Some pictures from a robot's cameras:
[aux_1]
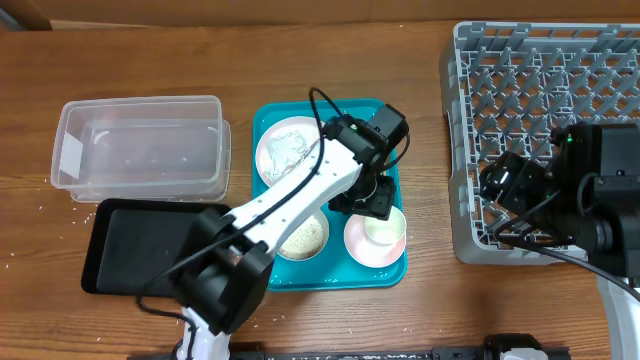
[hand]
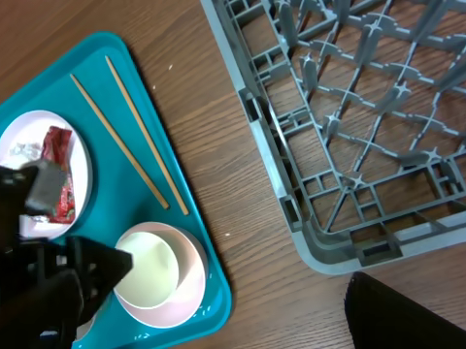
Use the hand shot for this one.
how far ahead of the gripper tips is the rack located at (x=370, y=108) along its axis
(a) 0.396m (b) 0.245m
b
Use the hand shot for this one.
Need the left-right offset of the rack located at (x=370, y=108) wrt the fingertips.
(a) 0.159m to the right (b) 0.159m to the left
a
